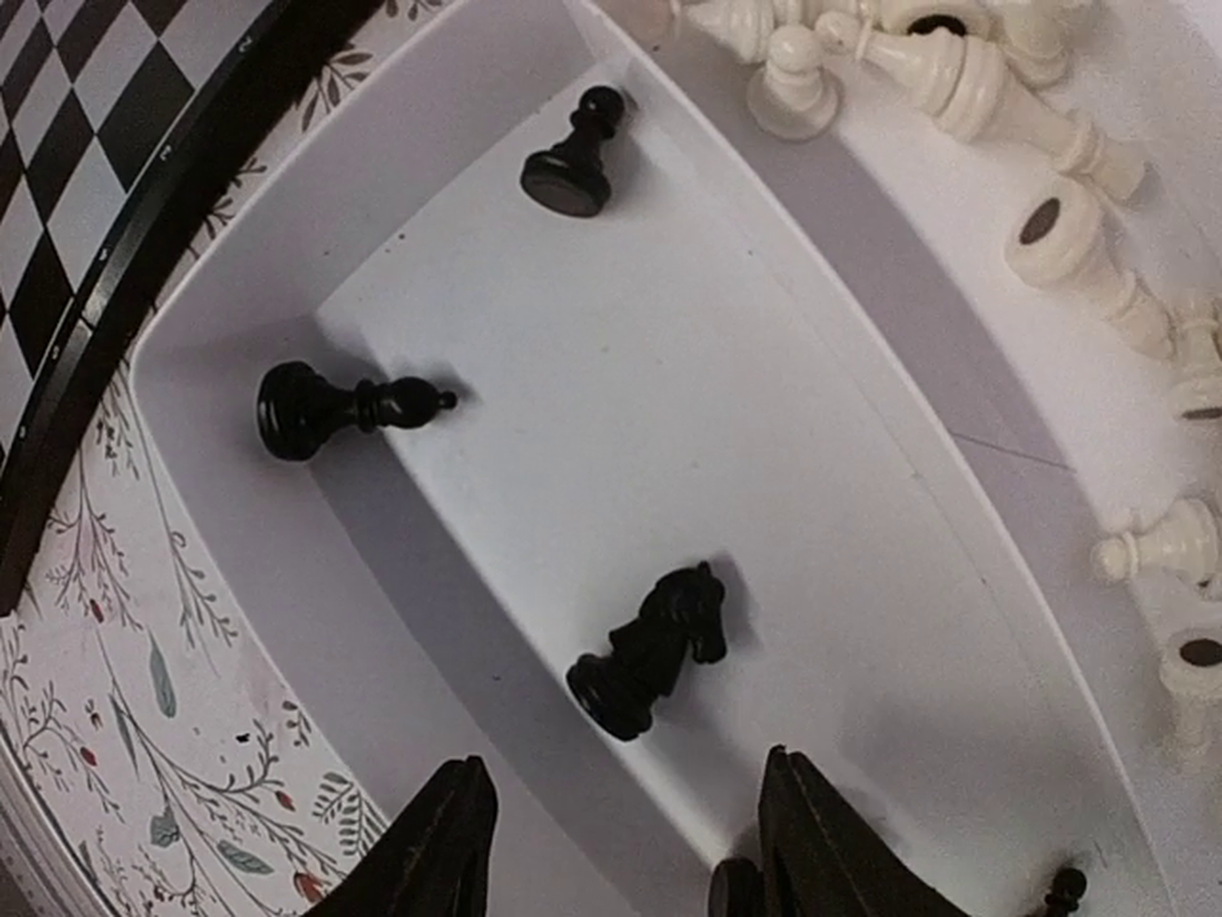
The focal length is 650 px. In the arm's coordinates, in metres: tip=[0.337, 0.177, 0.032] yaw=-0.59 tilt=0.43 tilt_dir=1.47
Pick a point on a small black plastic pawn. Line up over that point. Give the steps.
Small black plastic pawn: pixel (562, 176)
Spot straight below the gripper: (647, 723)
Error right in the image ≈ -0.011 m
Error up in the image ≈ 0.097 m
Image right, in the arm's axes = (cos(yaw), sin(yaw)) = (cos(-0.59), sin(-0.59)) = (0.831, -0.556)
Image up, in the arm's axes = (-sin(yaw), cos(yaw)) = (0.556, 0.831)
Move = error right · image right + error up · image up = -0.011 · (0.831, -0.556) + 0.097 · (0.556, 0.831) = (0.045, 0.087) m
Target = tip + move = (0.337, 0.177) + (0.045, 0.087) = (0.382, 0.264) m
Distance to move = √(0.045² + 0.087²) = 0.098 m
Lined up before moving (within 0.02 m)? 0.098 ≥ 0.02, so no
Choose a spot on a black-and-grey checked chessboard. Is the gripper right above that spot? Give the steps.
Black-and-grey checked chessboard: pixel (100, 75)
Spot straight below the gripper: (647, 723)
Error right in the image ≈ -0.149 m
Error up in the image ≈ 0.161 m
Image right, in the arm's axes = (cos(yaw), sin(yaw)) = (cos(-0.59), sin(-0.59)) = (0.831, -0.556)
Image up, in the arm's axes = (-sin(yaw), cos(yaw)) = (0.556, 0.831)
Move = error right · image right + error up · image up = -0.149 · (0.831, -0.556) + 0.161 · (0.556, 0.831) = (-0.034, 0.217) m
Target = tip + move = (0.337, 0.177) + (-0.034, 0.217) = (0.303, 0.394) m
Distance to move = √((-0.034)² + 0.217²) = 0.220 m
Lined up (within 0.02 m)? 0.220 ≥ 0.02, so no
